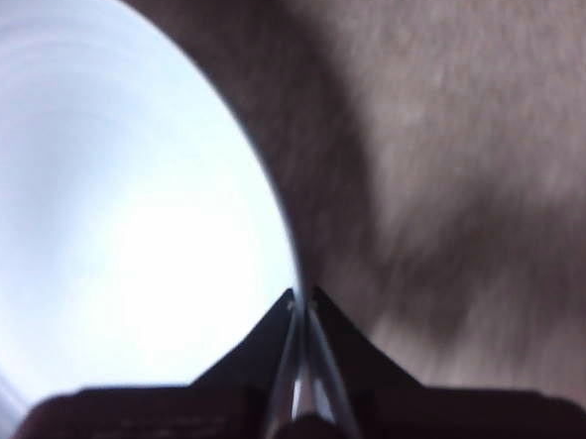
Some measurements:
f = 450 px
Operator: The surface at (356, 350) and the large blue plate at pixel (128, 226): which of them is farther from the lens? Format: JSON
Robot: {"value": "large blue plate at pixel (128, 226)"}
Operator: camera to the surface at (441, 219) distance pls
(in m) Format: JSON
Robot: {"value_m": 0.120}
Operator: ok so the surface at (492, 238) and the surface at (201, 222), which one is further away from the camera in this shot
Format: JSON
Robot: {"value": "surface at (201, 222)"}
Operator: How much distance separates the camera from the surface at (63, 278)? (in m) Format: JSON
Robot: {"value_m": 0.184}
